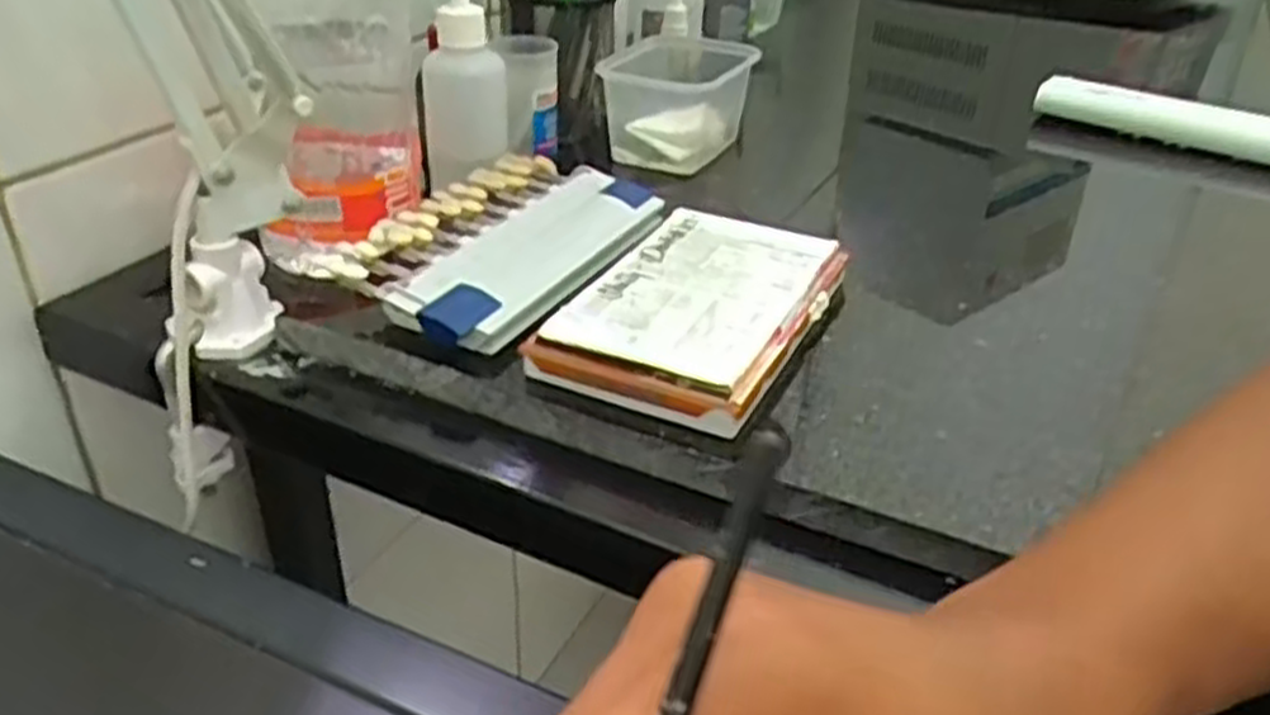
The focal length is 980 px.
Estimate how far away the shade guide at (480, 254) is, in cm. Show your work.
Edges: (302, 269), (663, 202)
Actual span ≈ 18.0 cm
Span in pixels = √((663 − 302)² + (269 − 202)²) = 367 px
Distance from the camera = focal length × actual span ÷ span in pixels = 980 × 18.0 ÷ 367 = 48.1 cm
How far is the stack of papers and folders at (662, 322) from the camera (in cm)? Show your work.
Edges: (523, 370), (846, 254)
Actual span ≈ 15.3 cm
Span in pixels = √((846 − 523)² + (370 − 254)²) = 343 px
Distance from the camera = focal length × actual span ÷ span in pixels = 980 × 15.3 ÷ 343 = 43.7 cm
